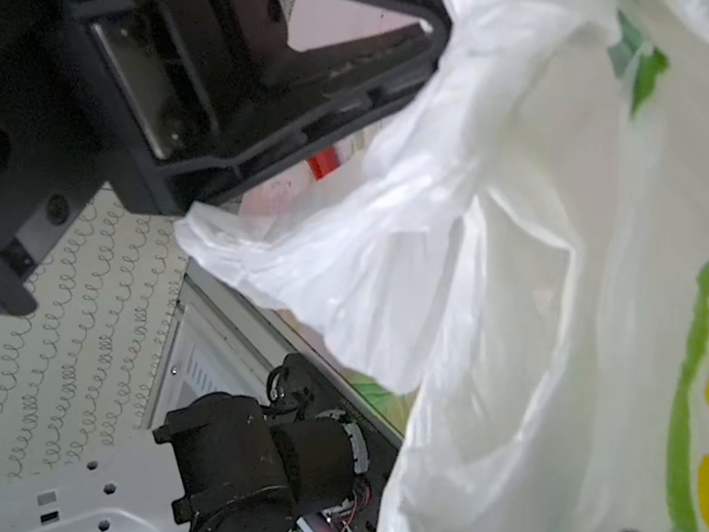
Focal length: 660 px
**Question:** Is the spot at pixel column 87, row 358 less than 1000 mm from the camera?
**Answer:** Yes.

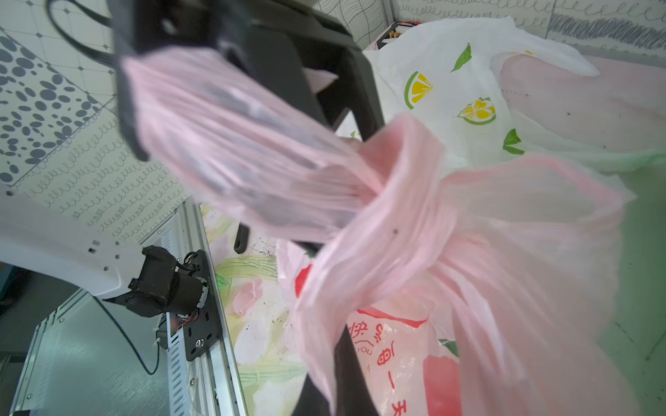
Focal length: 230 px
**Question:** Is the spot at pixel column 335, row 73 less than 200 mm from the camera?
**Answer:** Yes.

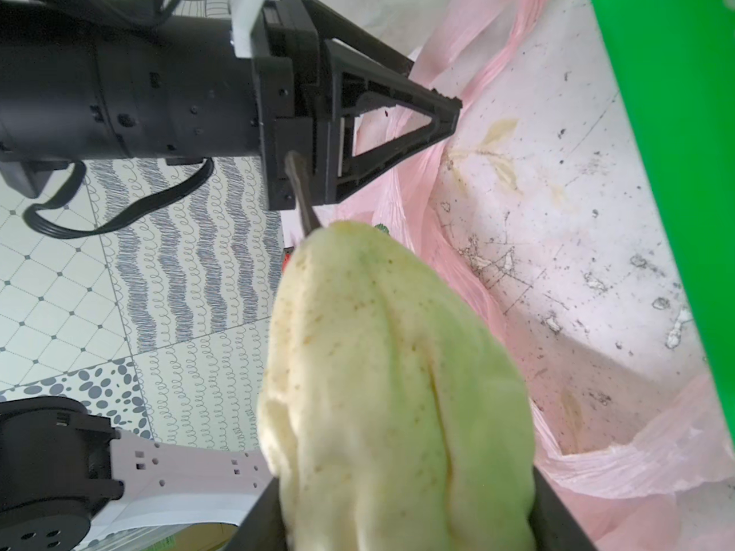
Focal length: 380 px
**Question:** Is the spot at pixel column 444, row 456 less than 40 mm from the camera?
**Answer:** No.

